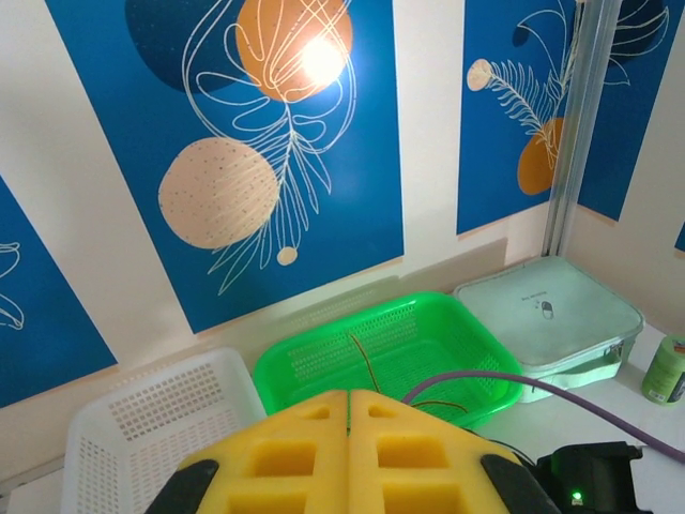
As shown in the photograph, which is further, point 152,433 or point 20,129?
point 152,433

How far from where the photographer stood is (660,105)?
0.697 metres

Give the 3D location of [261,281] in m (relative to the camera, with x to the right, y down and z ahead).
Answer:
(-0.139, 0.042, 0.719)

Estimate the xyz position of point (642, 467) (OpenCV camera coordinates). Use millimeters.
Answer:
(412, 290, 574)

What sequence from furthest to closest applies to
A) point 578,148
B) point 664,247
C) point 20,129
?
point 578,148 → point 664,247 → point 20,129

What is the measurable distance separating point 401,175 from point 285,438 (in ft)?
2.278

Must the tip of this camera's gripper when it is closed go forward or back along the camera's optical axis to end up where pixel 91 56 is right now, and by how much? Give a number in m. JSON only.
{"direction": "forward", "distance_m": 0.380}

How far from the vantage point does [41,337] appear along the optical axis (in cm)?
60.5

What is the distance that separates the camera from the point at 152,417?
2.260 ft

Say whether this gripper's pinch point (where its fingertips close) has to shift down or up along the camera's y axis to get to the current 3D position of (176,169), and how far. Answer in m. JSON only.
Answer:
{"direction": "up", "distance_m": 0.153}

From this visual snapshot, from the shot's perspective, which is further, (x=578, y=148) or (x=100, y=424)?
(x=578, y=148)

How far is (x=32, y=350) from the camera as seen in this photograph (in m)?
0.609

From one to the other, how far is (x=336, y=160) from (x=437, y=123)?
191mm

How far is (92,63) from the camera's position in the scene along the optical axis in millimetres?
477

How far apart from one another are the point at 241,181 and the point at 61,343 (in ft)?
1.184

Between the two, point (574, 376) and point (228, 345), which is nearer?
point (574, 376)

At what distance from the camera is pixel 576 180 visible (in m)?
0.884

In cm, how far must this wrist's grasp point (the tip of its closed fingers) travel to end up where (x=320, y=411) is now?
1.4

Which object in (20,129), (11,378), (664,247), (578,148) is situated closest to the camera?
(20,129)

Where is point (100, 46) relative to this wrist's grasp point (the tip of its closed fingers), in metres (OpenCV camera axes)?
(-0.277, -0.273, 0.379)

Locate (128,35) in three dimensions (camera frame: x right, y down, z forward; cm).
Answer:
(-24.6, -25.4, 47.9)

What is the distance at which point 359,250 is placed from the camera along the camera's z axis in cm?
77.5

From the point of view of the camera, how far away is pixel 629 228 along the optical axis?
81.8 centimetres

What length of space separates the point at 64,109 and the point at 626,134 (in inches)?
35.11

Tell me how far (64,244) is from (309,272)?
37.2 cm

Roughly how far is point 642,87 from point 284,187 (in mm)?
634

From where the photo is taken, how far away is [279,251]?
70.6 cm
